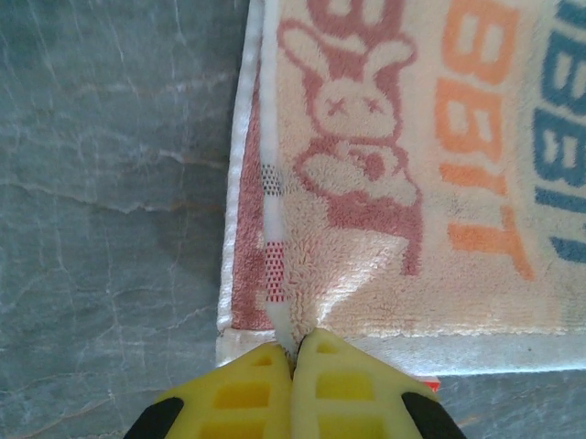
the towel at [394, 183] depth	15.0 cm.
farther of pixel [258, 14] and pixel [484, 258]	Pixel [484, 258].
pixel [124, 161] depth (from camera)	13.0 cm.
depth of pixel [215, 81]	13.5 cm.
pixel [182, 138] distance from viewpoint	13.5 cm.
